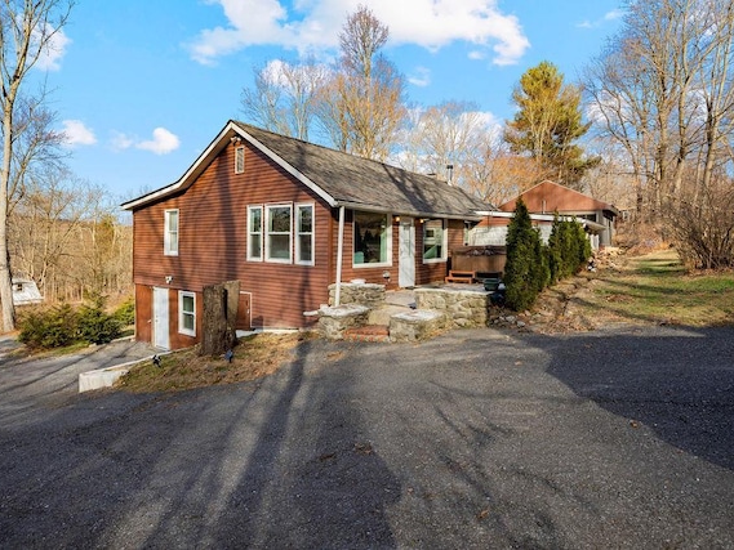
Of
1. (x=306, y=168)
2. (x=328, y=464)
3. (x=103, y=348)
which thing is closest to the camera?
(x=328, y=464)

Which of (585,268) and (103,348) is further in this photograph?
(585,268)

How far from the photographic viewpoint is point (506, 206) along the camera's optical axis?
109ft

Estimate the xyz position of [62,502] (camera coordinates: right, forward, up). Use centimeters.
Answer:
(-255, 362, -191)

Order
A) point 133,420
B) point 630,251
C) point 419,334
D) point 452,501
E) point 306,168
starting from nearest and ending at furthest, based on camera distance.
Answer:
point 452,501
point 133,420
point 419,334
point 306,168
point 630,251

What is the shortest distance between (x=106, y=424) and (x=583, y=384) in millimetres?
6025

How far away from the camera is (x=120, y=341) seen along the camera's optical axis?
625 inches

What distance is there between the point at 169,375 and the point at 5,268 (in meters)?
17.4

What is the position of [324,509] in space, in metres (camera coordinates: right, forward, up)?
(-0.31, 3.14, -1.67)

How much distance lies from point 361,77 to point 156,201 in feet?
63.9

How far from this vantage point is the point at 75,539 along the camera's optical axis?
308 cm

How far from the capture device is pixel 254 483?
11.8ft

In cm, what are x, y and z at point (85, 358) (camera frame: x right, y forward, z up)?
(-835, 1284, -248)

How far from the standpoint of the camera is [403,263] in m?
12.9

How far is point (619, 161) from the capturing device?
118 feet

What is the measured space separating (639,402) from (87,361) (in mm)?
13446

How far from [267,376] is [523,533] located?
4.92 m

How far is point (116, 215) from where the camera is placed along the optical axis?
37.2 metres

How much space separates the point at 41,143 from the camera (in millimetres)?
23265

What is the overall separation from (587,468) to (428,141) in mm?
36152

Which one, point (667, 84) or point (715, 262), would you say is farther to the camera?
point (667, 84)

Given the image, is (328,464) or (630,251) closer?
(328,464)

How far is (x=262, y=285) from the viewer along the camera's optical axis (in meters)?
12.2
